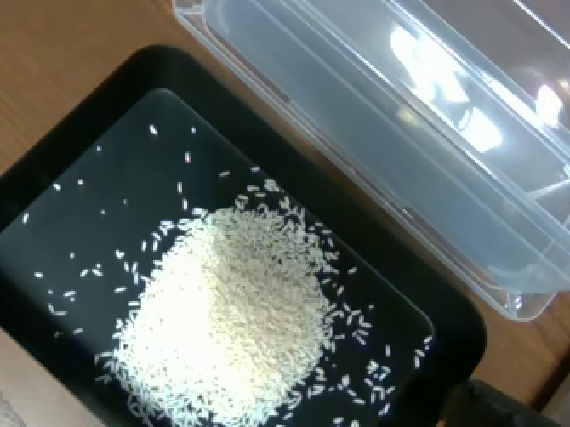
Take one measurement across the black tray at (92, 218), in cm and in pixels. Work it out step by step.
Physical size ≈ 20.0 cm
Edge pixels: (110, 426), (330, 183)
Size in the image = √((330 - 110)² + (426 - 183)²) = 328 px
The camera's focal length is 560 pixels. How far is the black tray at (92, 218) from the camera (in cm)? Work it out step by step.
Depth = focal length · physical size / size in the image = 560 · 20.0 / 328 = 34.1 cm
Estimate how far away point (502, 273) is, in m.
0.35
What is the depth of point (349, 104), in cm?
32.3
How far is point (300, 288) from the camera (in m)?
0.35
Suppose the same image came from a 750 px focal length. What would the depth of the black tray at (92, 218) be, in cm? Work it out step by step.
Depth = focal length · physical size / size in the image = 750 · 20.0 / 328 = 45.7 cm
